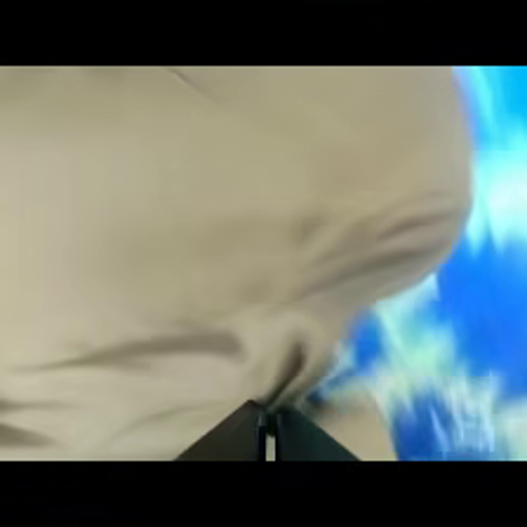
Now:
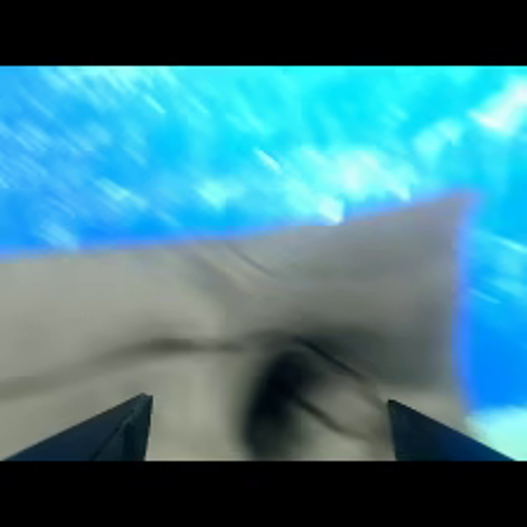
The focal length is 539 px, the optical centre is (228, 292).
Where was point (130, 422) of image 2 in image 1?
on the gripper
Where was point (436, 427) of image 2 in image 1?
on the gripper
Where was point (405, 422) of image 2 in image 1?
on the gripper
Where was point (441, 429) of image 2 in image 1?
on the gripper
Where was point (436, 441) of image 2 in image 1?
on the gripper
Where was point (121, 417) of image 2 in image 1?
on the gripper
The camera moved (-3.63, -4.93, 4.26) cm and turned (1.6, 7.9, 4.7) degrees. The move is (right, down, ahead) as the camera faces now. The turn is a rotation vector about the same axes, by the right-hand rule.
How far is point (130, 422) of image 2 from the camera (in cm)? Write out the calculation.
Same point in image 1: it moves with the camera, so can't triangulate
Depth by eye: about 14.4 cm
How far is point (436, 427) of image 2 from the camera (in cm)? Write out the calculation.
Same point in image 1: it moves with the camera, so can't triangulate
Depth by eye: about 13.5 cm
